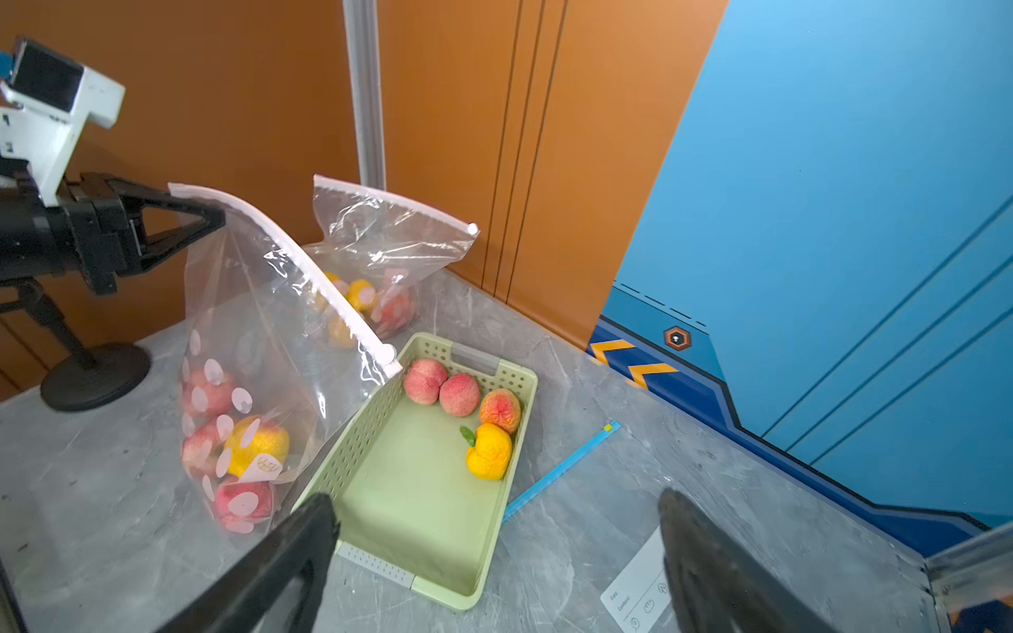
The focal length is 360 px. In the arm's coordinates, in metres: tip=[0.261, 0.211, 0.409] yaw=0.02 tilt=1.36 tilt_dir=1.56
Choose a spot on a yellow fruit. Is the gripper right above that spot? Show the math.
Yellow fruit: at (488, 451)
Going straight down, the gripper lands: below the image
Gap right in the image ≈ 0.030 m
Gap up in the image ≈ 0.217 m
Image right, in the arm's axes = (cos(yaw), sin(yaw)) = (cos(0.02), sin(0.02)) = (1.000, 0.020)
Image up, in the arm's axes = (-sin(yaw), cos(yaw)) = (-0.020, 1.000)
Move = gap right * image right + gap up * image up = 0.030 * (1.000, 0.020) + 0.217 * (-0.020, 1.000) = (0.026, 0.218) m
Target = tip + move = (0.261, 0.211) + (0.026, 0.218) = (0.287, 0.429) m
Distance to move = sqrt(0.026^2 + 0.218^2) = 0.220 m
Lined up (within 0.02 m)? 0.220 >= 0.02, so no
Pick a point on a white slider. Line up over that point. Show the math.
White slider: at (387, 354)
Going straight down, the gripper lands: below the image
Gap right in the image ≈ -0.076 m
Gap up in the image ≈ 0.162 m
Image right, in the arm's axes = (cos(yaw), sin(yaw)) = (cos(0.02), sin(0.02)) = (1.000, 0.020)
Image up, in the arm's axes = (-sin(yaw), cos(yaw)) = (-0.020, 1.000)
Move = gap right * image right + gap up * image up = -0.076 * (1.000, 0.020) + 0.162 * (-0.020, 1.000) = (-0.079, 0.160) m
Target = tip + move = (0.261, 0.211) + (-0.079, 0.160) = (0.182, 0.371) m
Distance to move = sqrt((-0.079)^2 + 0.160^2) = 0.178 m
Already lined up (within 0.02 m)? 0.178 >= 0.02, so no
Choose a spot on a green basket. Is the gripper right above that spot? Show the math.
Green basket: at (351, 438)
Going straight down, the gripper lands: below the image
Gap right in the image ≈ -0.146 m
Gap up in the image ≈ 0.212 m
Image right, in the arm's axes = (cos(yaw), sin(yaw)) = (cos(0.02), sin(0.02)) = (1.000, 0.020)
Image up, in the arm's axes = (-sin(yaw), cos(yaw)) = (-0.020, 1.000)
Move = gap right * image right + gap up * image up = -0.146 * (1.000, 0.020) + 0.212 * (-0.020, 1.000) = (-0.150, 0.209) m
Target = tip + move = (0.261, 0.211) + (-0.150, 0.209) = (0.111, 0.420) m
Distance to move = sqrt((-0.150)^2 + 0.209^2) = 0.257 m
Lined up (within 0.02 m)? 0.257 >= 0.02, so no
